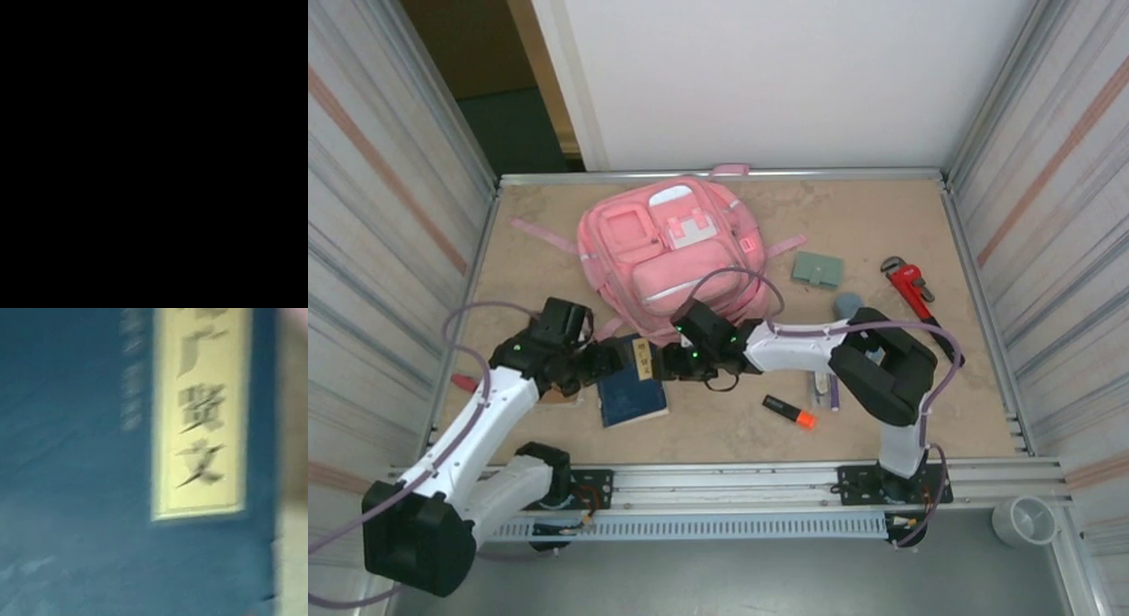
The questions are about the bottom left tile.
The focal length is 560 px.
Can you tell me whether the spot at <182, 433> or the spot at <7, 371> is closer to the camera?
1: the spot at <7, 371>
2: the spot at <182, 433>
1: the spot at <7, 371>

Camera-to-spot at <70, 583> range?
1: 71 cm
2: 36 cm
3: 140 cm
4: 18 cm
4: 18 cm

Is the spot at <298, 610> further back in the scene than the spot at <17, 533>?
1: No
2: Yes
2: Yes

What is the depth value of the spot at <301, 325>?
1: 20 cm
2: 30 cm
1: 20 cm

